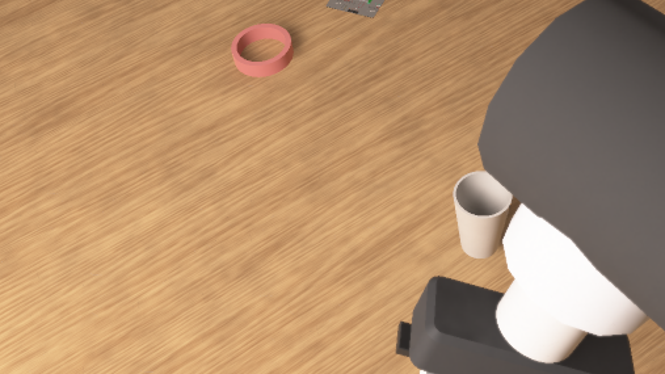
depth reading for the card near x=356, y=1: 123.4 cm
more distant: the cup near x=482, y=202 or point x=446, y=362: the cup near x=482, y=202
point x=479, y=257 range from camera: 92.7 cm
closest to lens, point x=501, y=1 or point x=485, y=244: point x=485, y=244
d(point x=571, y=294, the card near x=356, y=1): 97.9 cm
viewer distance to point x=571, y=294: 32.0 cm
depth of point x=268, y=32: 119.6 cm
